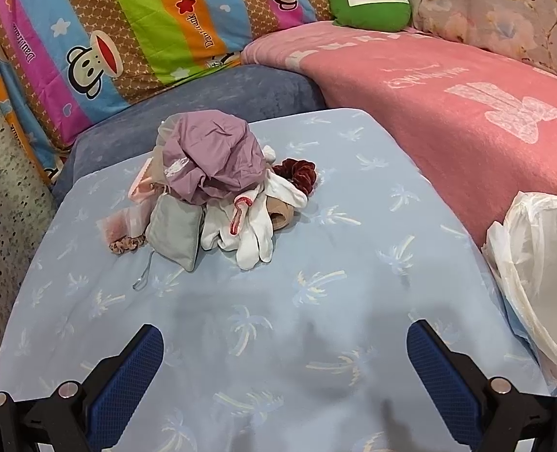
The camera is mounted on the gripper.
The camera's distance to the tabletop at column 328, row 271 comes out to 295 mm.
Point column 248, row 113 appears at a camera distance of 745 mm.
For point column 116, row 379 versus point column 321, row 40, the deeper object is point column 321, row 40.
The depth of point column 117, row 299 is 315 mm.
